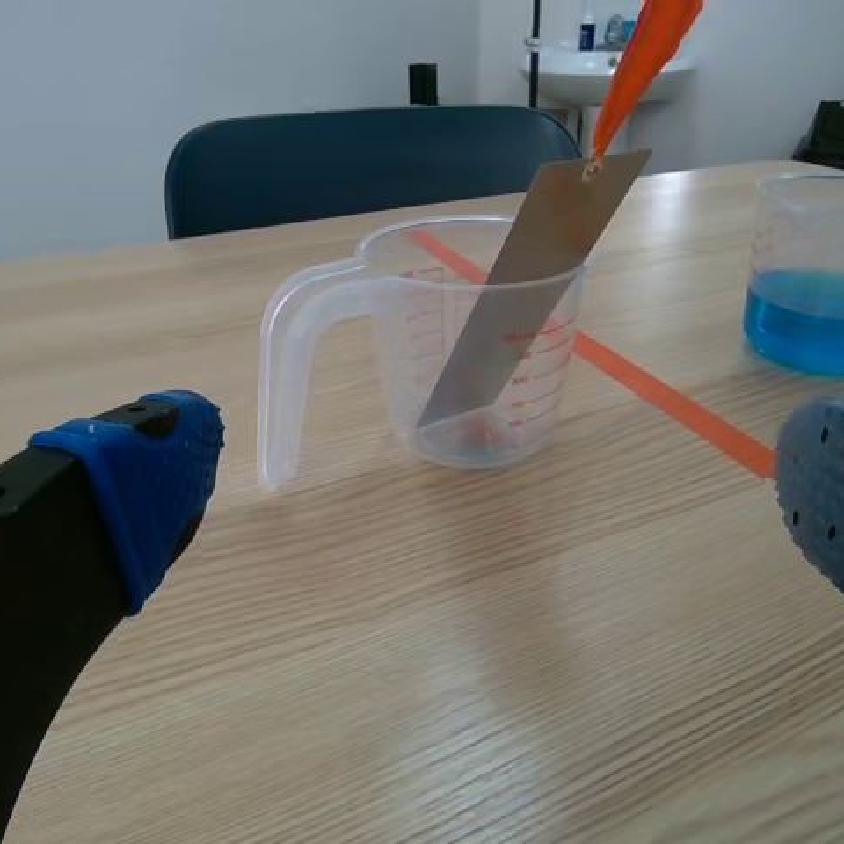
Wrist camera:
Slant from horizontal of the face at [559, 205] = 61°
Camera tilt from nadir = 59°
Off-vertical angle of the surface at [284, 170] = 35°
